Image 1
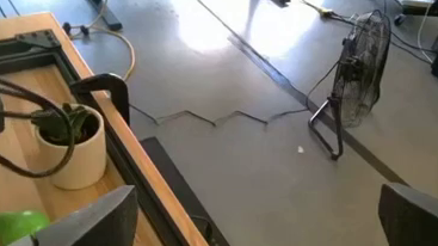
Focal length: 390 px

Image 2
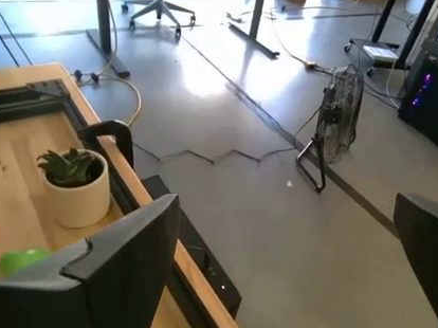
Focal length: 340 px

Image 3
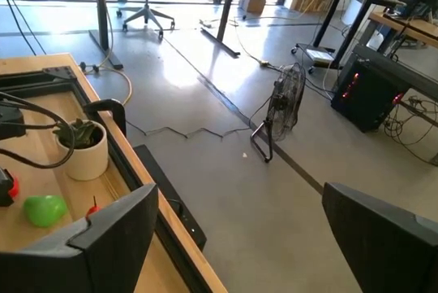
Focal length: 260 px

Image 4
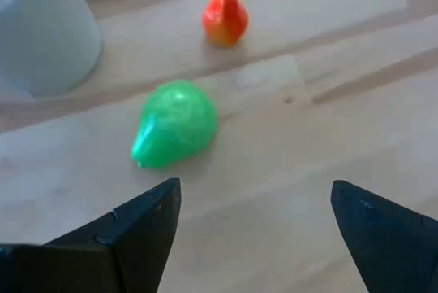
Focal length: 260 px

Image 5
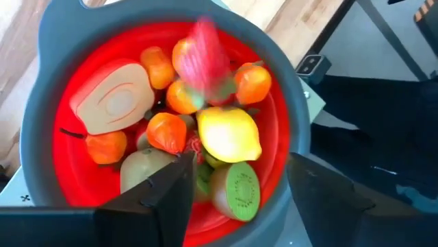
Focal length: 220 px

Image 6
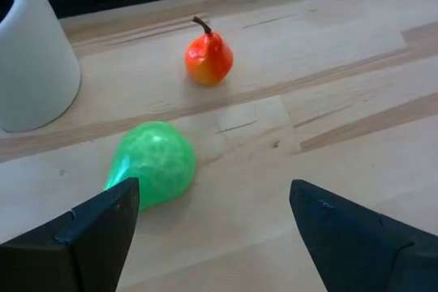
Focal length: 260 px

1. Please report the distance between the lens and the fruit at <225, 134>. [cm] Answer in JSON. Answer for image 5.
{"result_cm": 16.6}
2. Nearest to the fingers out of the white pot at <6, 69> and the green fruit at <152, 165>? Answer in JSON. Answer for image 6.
{"result": "green fruit"}
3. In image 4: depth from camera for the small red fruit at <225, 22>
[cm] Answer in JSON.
{"result_cm": 16.8}
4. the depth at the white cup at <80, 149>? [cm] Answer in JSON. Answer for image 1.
{"result_cm": 43.1}
